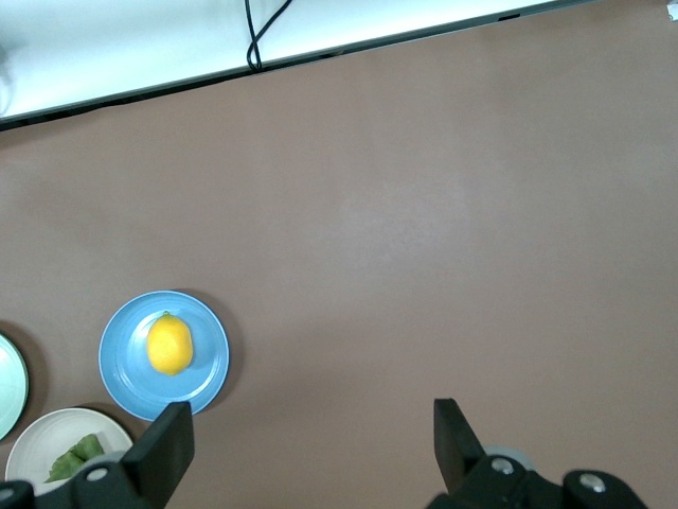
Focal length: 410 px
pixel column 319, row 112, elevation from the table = 0 mm
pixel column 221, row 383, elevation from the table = 21 mm
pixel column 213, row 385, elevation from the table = 16 mm
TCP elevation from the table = 481 mm
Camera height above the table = 647 mm
